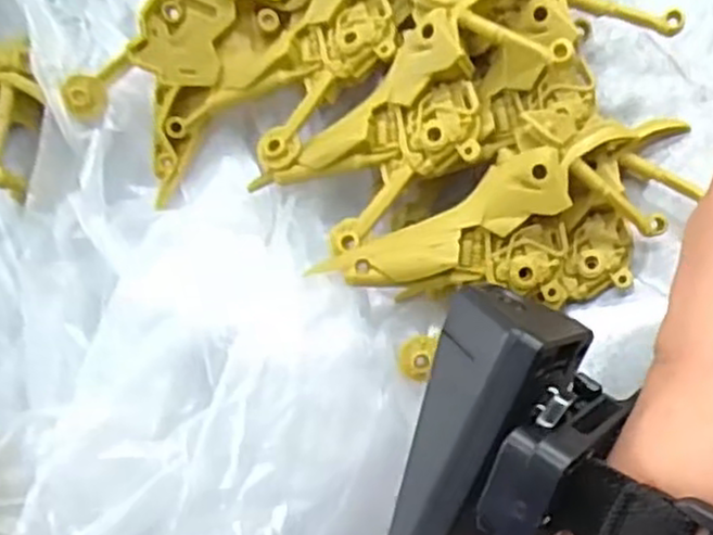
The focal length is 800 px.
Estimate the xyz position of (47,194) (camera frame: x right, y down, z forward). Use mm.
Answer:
(-101, -22, 307)

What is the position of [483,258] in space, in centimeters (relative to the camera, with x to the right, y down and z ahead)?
(4.0, -0.2, 24.5)

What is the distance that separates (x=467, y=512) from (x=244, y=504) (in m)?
0.065

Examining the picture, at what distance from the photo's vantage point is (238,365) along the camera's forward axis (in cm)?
22.1

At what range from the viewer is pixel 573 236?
24.9 cm

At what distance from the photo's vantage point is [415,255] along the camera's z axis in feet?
0.793

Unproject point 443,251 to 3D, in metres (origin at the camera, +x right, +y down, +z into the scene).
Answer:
(0.027, -0.004, 0.241)

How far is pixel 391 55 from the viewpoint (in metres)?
0.264

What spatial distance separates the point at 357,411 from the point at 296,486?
0.027 metres

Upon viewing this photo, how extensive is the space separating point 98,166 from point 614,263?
0.567 ft

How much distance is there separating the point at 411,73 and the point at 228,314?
9.1 cm

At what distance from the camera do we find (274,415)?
221 mm

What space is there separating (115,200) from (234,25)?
72mm

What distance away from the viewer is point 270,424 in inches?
8.69

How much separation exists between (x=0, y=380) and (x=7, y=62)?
0.358ft

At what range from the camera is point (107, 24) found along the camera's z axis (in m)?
0.319

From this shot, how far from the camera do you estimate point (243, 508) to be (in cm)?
21.4

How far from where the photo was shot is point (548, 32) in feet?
0.813
